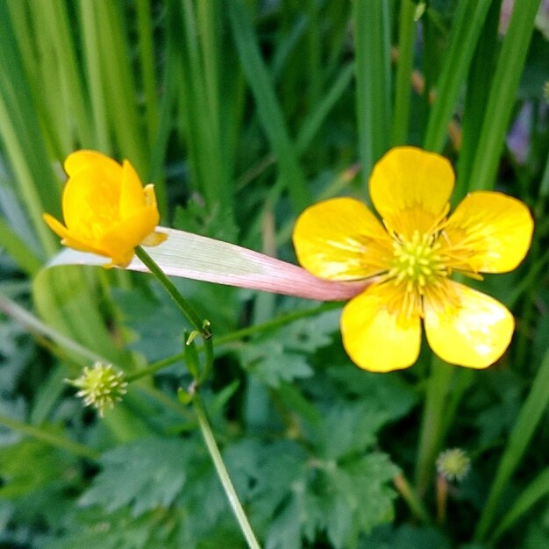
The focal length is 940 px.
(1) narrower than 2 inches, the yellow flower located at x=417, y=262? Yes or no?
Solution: yes
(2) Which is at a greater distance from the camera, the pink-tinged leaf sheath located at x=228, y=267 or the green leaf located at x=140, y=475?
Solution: the green leaf
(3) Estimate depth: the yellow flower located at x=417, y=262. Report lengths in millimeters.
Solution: 111 millimeters
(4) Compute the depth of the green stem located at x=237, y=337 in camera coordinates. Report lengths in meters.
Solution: 0.110 meters
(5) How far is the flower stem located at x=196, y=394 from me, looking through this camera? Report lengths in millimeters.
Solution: 107 millimeters
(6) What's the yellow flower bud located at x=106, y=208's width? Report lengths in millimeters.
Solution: 12 millimeters
